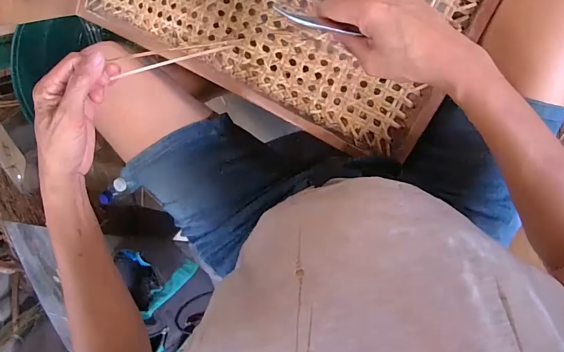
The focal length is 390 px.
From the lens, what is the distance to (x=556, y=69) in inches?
11.57

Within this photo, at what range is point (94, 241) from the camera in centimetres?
33.6

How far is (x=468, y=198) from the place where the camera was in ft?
1.298

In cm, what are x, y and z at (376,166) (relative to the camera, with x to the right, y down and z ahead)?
(10.1, -1.0, 40.3)

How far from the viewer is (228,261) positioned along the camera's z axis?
489 millimetres

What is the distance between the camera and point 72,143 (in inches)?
11.31

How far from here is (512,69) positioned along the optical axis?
0.322 m

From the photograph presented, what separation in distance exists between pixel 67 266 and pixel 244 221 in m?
0.230

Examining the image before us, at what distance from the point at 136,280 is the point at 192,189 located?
445 millimetres

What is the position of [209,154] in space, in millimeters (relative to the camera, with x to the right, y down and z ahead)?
(-88, -27, 465)

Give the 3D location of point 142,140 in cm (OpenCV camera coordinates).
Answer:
(-18.0, -4.5, 47.2)

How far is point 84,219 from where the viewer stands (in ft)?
1.091

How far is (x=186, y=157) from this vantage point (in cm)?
45.2

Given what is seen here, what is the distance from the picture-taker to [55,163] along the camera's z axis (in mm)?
289
